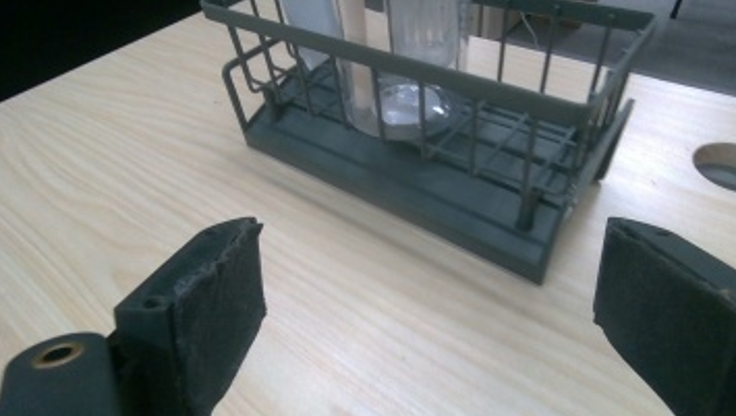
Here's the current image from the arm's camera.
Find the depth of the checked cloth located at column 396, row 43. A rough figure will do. I can't tell, because I don't see any checked cloth.
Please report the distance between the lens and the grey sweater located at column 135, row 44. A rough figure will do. I don't see the grey sweater anywhere in the frame.
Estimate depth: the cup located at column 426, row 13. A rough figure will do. 201 mm, roughly.
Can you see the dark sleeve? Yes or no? No.
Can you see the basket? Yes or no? Yes.
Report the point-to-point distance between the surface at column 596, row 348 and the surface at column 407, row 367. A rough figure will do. I get 87 mm.
